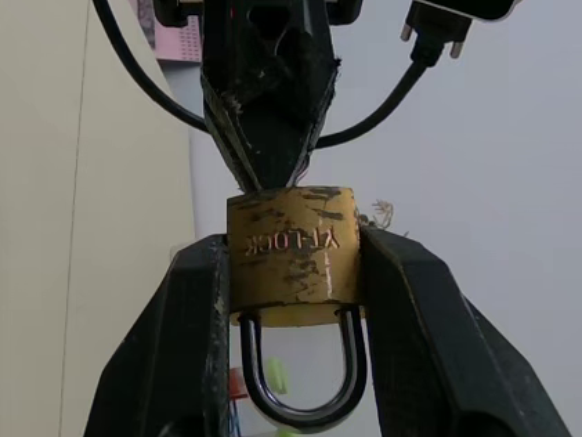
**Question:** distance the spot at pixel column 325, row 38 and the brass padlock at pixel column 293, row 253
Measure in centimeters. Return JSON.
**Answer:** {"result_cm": 5.6}

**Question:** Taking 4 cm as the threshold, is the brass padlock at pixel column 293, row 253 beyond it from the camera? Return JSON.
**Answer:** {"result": true}

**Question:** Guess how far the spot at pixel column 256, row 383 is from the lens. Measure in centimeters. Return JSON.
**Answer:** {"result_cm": 9.5}

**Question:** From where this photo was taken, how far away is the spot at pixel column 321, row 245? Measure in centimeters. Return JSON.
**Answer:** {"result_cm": 9.5}

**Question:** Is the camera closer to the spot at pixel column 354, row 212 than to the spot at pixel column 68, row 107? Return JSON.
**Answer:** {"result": true}

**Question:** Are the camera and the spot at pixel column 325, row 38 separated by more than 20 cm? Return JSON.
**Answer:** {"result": false}

